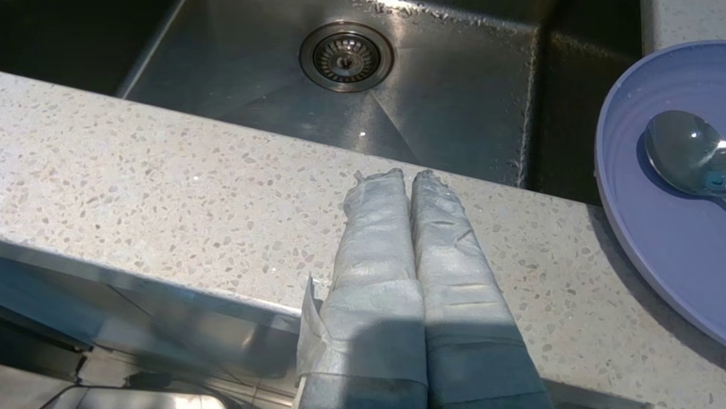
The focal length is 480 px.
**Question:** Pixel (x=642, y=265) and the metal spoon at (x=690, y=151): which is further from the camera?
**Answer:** The metal spoon at (x=690, y=151), by depth.

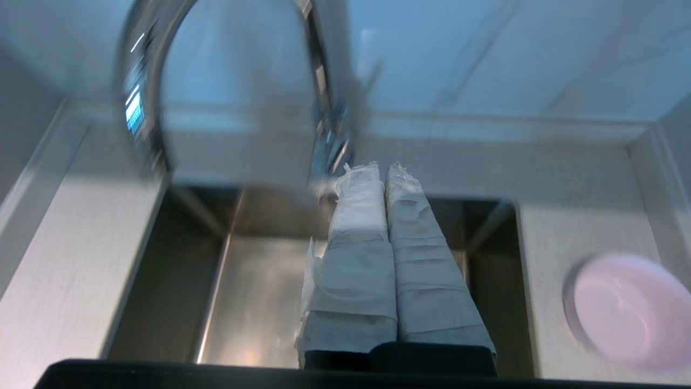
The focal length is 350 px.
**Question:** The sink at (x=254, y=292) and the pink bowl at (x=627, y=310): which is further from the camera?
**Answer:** The sink, by depth.

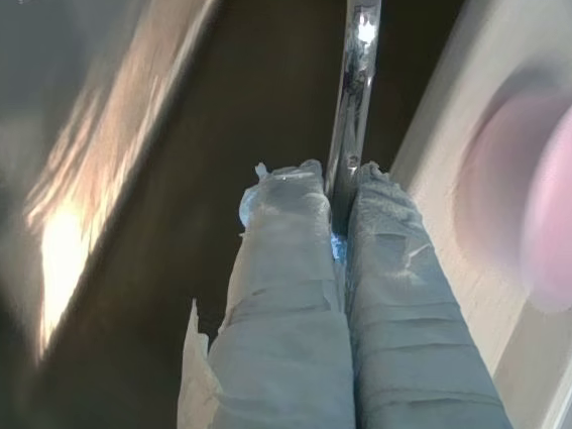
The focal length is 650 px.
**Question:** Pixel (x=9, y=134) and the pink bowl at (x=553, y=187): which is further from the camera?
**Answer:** Pixel (x=9, y=134), by depth.

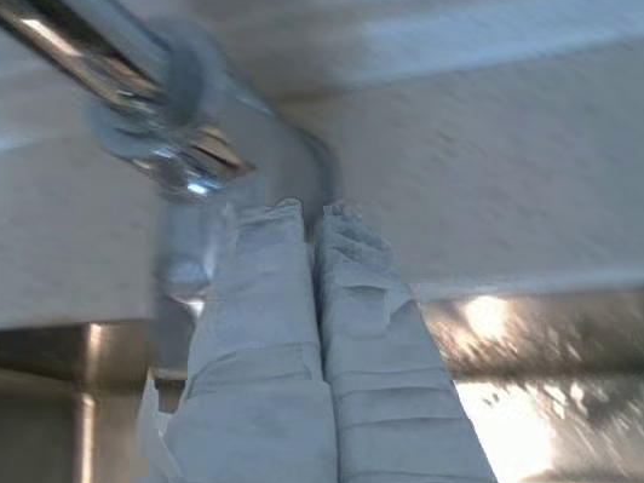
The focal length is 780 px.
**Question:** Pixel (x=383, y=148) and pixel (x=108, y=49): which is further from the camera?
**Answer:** Pixel (x=383, y=148), by depth.

